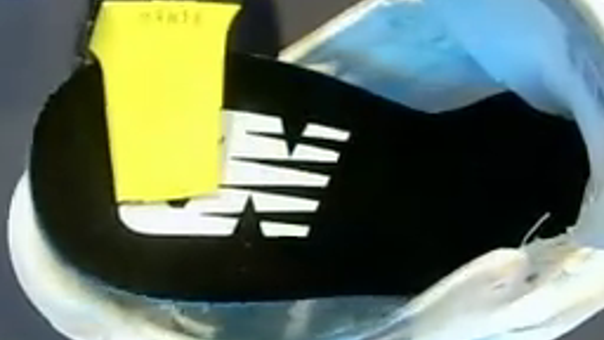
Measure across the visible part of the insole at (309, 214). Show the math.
Real size ≈ 6.3 cm
Opposite edges: (309, 72), (309, 296)
Size in the image = 296 - 72 = 224 px
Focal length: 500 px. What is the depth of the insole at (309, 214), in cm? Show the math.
Distance from the camera = focal length * real size / size in the image = 500 * 6.3 / 224 = 14.1 cm
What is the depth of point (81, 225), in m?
0.094
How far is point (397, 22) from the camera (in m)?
0.121
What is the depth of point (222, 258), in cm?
11.7
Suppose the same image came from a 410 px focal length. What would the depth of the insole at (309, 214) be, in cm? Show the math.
Distance from the camera = focal length * real size / size in the image = 410 * 6.3 / 224 = 11.5 cm
